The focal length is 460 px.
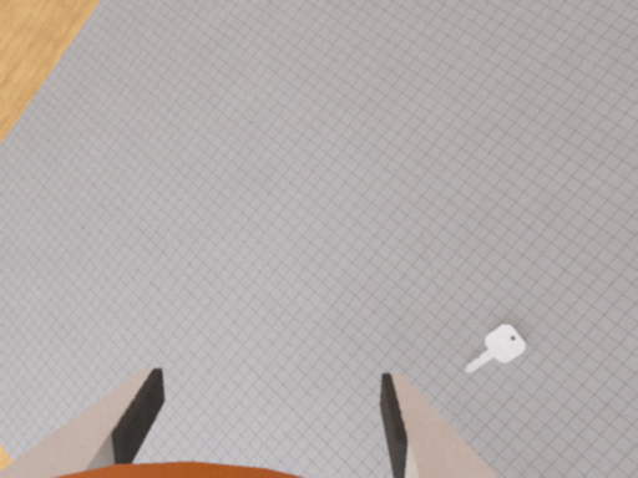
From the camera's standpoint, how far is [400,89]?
0.38 m

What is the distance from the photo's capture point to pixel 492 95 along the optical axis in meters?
0.36

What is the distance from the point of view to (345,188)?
38.3 cm

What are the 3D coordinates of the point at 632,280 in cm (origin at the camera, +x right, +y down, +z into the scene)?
(21.8, 2.9, 32.1)

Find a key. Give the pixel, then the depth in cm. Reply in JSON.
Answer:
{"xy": [499, 346], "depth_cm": 33.7}

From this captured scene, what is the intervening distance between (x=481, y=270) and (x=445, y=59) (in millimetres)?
172

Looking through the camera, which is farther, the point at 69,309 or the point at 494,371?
the point at 69,309

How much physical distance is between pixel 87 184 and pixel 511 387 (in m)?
0.42

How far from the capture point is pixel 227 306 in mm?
402

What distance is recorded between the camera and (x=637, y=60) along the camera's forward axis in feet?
1.09

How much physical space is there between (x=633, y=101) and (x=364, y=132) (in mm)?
196

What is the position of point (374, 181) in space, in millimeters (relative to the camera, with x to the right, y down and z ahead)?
(45, -47, 377)

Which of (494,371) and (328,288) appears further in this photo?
(328,288)

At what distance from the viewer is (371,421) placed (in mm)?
360

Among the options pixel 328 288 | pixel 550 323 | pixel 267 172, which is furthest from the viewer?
pixel 267 172

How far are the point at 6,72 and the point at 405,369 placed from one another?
1.49 metres

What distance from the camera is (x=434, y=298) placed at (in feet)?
1.17

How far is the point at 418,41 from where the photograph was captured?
37.9cm
